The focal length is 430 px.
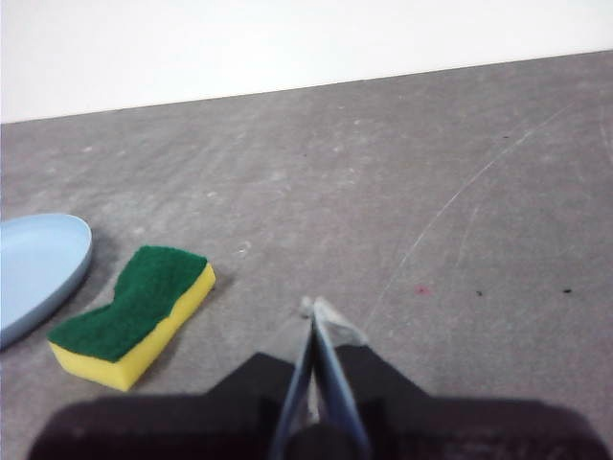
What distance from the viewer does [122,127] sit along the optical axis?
2.451ft

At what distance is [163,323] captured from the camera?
289 mm

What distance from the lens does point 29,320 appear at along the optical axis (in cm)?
31.6

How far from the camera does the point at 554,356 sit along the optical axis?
240 mm

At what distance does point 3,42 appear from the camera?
0.82 meters

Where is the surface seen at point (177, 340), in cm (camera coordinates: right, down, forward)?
(-9.5, 7.8, 30.2)

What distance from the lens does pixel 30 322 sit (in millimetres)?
318

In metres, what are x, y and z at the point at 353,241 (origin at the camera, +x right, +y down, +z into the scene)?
(0.034, 0.010, 0.362)

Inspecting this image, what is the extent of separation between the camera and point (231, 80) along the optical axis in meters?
0.79

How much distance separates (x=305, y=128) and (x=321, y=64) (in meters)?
0.21

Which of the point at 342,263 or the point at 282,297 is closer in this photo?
the point at 282,297

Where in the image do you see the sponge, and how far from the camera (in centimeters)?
[134,312], 28.5 centimeters

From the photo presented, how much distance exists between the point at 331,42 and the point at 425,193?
43.0 centimetres

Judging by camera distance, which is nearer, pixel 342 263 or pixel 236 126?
pixel 342 263

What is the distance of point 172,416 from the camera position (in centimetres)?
5.4

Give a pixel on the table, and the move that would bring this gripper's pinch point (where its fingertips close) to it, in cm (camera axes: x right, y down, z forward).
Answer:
(460, 192), offset (13.3, -5.9, 26.1)

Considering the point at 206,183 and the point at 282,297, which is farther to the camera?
the point at 206,183

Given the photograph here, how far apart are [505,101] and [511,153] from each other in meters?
0.15

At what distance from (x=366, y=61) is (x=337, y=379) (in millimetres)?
721
